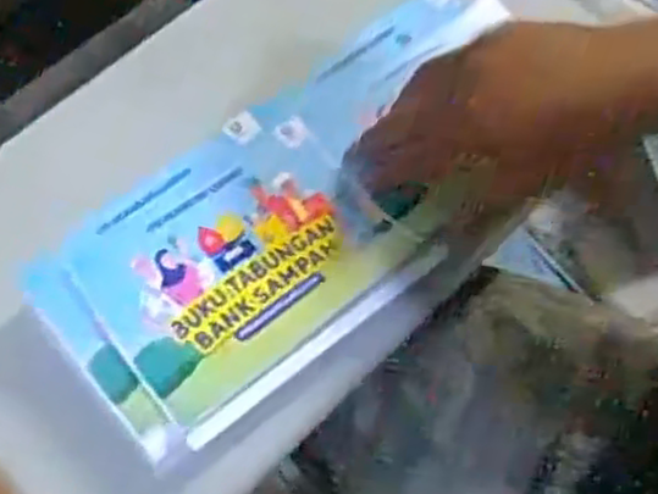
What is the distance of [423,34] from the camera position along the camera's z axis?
1.778 ft

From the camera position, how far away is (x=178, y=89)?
0.576 meters

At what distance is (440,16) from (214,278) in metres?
0.217

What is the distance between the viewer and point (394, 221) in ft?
1.591

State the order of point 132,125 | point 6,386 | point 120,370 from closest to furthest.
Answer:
point 120,370 < point 6,386 < point 132,125

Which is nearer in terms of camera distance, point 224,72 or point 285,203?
point 285,203

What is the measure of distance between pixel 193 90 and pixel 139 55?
0.132 feet

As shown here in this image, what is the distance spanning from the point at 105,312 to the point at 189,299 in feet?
0.140

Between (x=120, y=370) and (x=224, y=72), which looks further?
(x=224, y=72)

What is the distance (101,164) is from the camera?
559 millimetres

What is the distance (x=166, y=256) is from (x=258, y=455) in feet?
0.396

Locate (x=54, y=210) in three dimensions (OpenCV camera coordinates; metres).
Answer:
(-0.169, -0.023, 0.549)

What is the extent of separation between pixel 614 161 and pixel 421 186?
101mm

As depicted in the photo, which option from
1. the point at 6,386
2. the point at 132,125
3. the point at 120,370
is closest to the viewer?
the point at 120,370

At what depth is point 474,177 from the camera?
1.591 feet

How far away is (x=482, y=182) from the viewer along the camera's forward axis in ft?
1.597

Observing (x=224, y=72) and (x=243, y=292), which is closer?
(x=243, y=292)

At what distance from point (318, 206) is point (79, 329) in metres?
0.141

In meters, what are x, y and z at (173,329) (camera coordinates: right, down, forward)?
(-0.079, 0.042, 0.456)

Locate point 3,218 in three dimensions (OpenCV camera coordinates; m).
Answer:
(-0.196, -0.017, 0.537)

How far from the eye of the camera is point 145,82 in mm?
568

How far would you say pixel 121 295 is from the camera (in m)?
0.458

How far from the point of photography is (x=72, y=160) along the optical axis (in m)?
0.552
